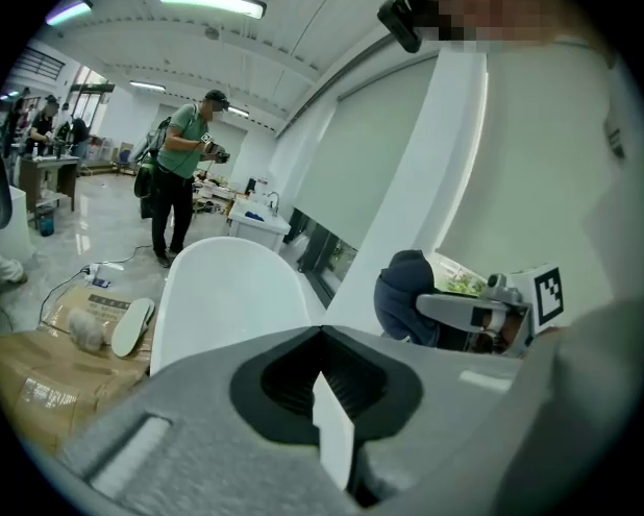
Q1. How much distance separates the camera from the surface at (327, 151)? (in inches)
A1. 56.5 in

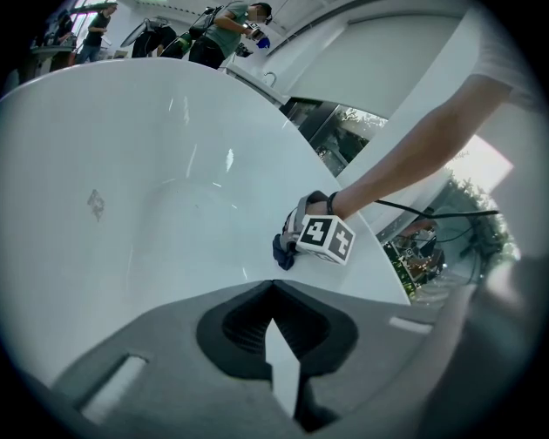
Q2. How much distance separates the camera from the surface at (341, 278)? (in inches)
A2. 11.1 in

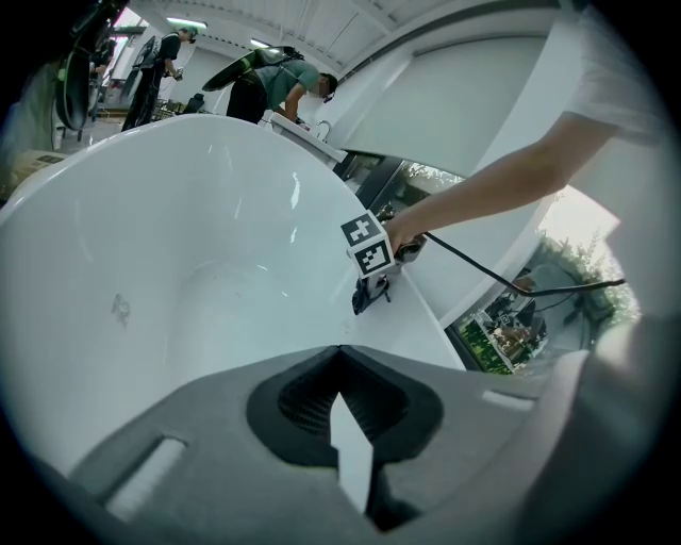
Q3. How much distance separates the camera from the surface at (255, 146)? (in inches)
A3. 20.6 in

